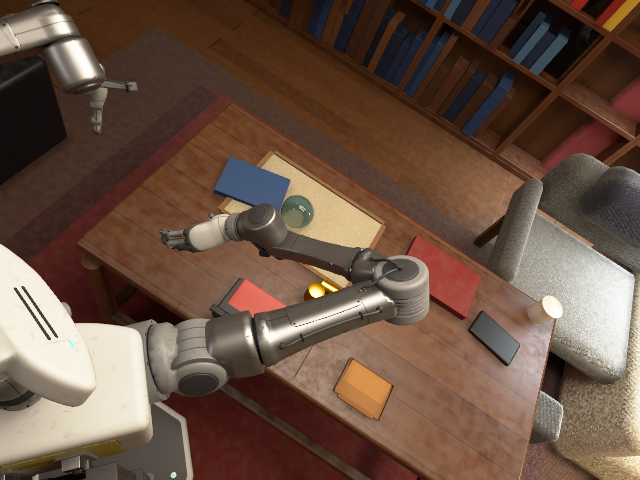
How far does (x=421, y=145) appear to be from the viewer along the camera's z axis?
3328mm

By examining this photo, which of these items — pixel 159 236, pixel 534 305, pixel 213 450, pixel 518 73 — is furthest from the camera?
pixel 518 73

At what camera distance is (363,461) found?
211.9cm

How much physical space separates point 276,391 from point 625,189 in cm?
198.3

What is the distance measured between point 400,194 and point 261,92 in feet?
3.969

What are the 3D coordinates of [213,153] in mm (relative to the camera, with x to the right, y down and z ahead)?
(-429, -349, 1779)

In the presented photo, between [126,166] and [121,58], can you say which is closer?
[126,166]

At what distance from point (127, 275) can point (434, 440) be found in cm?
116.0

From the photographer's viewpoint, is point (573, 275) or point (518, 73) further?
point (518, 73)

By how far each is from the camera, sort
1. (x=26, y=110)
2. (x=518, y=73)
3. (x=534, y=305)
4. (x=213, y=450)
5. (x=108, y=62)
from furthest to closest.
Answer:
1. (x=518, y=73)
2. (x=108, y=62)
3. (x=26, y=110)
4. (x=213, y=450)
5. (x=534, y=305)

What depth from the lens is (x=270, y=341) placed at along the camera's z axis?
2.384 ft

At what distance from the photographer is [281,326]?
74.3 cm

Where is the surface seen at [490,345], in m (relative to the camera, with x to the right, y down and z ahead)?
(0.657, 0.406, 1.700)

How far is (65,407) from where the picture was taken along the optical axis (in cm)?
59.4

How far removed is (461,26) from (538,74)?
589mm

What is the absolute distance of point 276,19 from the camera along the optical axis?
11.527 ft

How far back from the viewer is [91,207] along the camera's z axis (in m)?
2.329

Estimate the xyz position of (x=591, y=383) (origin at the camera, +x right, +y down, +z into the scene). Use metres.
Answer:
(1.465, 0.774, 2.380)

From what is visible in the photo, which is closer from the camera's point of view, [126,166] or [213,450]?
[213,450]

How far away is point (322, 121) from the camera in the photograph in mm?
3145

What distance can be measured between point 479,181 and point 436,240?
164.7 cm

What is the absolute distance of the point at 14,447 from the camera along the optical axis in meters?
0.558

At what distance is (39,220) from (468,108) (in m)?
2.851
